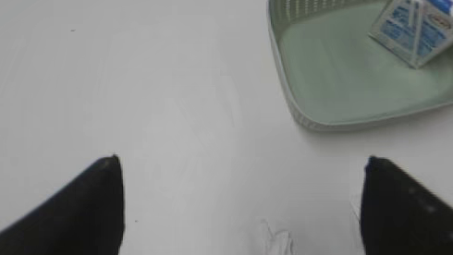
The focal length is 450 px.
Measured at the fingertips, my distance to the milk seen at [425, 14] is 349 mm.
